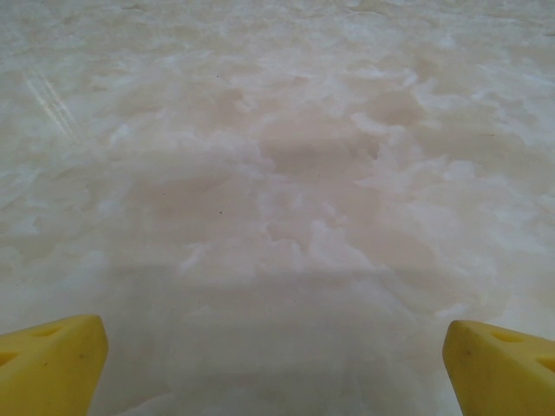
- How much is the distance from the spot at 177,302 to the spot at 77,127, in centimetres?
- 14.5 cm
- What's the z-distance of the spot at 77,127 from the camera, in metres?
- 0.220 m
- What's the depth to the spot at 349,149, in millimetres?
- 202 mm
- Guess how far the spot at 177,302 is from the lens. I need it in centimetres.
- 15.0 cm
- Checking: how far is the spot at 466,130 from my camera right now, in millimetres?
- 210 mm
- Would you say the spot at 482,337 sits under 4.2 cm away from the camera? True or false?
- False
